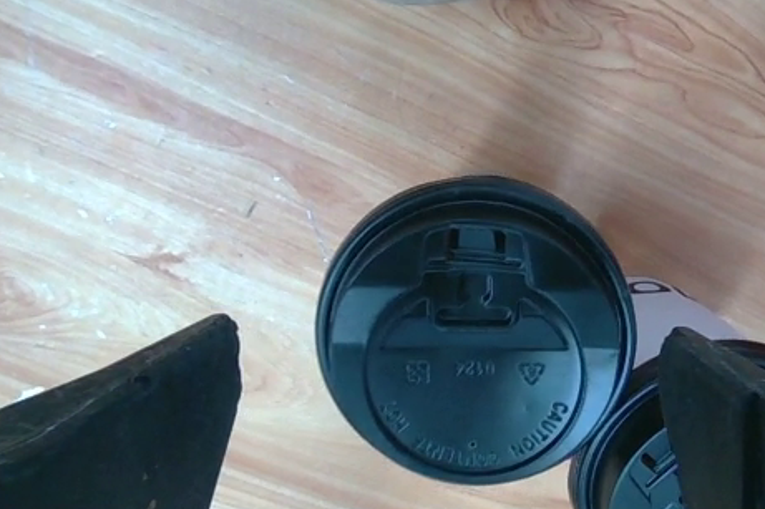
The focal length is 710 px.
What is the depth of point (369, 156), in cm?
29.4
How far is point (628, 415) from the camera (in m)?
0.206
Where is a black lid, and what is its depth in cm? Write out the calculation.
Pixel: (475, 310)
Edges: (346, 243), (604, 415)
Span in the image = sqrt((604 - 346)**2 + (415 - 243)**2) = 310 px
Real span ~ 8.6 cm
Distance from the camera = focal length * real span / span in the image = 710 * 8.6 / 310 = 19.7 cm
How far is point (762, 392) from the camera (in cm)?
10.0
